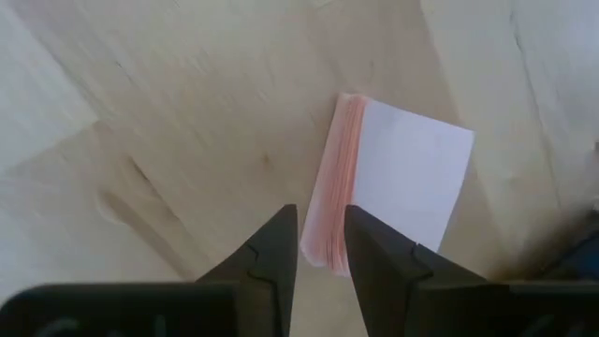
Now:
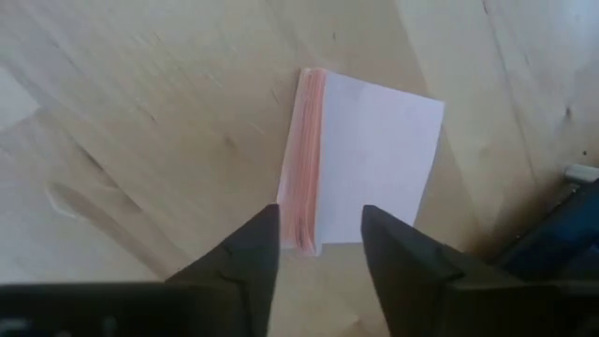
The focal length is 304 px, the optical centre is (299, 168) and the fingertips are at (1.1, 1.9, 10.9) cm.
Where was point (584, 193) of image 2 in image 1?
out of view
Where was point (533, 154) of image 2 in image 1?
[560, 187]
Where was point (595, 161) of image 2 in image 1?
out of view
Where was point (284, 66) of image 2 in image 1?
[323, 91]
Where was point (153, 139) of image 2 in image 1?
[196, 153]
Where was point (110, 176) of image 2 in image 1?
[154, 187]
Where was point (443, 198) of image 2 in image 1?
[469, 225]
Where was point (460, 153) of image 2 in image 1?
[488, 182]
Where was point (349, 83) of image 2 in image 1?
[385, 110]
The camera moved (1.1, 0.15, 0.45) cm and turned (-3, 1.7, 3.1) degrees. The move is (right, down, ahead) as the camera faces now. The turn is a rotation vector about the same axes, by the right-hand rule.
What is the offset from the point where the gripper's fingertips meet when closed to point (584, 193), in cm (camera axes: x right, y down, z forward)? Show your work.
Same point in image 1: out of view, so can't triangulate
Depth by eye ≈ 18.3 cm
Right of the camera ≈ 17.4 cm
Down from the camera ≈ 1.5 cm
From the fingertips = (right, down, depth) - fingertips = (17.4, 1.5, 18.3) - (1.1, 1.9, 10.9) = (16.3, -0.4, 7.4) cm
Would the fingertips close on that exact spot? no
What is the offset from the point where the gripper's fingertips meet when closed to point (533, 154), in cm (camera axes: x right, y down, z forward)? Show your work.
Same point in image 1: (560, 187)
Lens distortion: small
Corrected for the turn = (560, 187) rotated by (3, -1.7, -3.1) degrees = (545, 157)
Parallax in x = 545 - 533 = 12 px
Pixels from centre = 545 - 299 = 246 px
Depth = (focal length * move right - pixels from centre * move ahead) / parallax = (304 * 1.1 - 246 * 0.45) / 12 = (334.4 - 110.7) / 12 = 223.7 / 12 = 18.6 cm
Right of the camera ≈ 14.5 cm
Down from the camera ≈ -0.9 cm
From the fingertips = (right, down, depth) - fingertips = (14.5, -0.9, 18.6) - (1.1, 1.9, 10.9) = (13.4, -2.8, 7.7) cm
Would the fingertips close on that exact spot? no
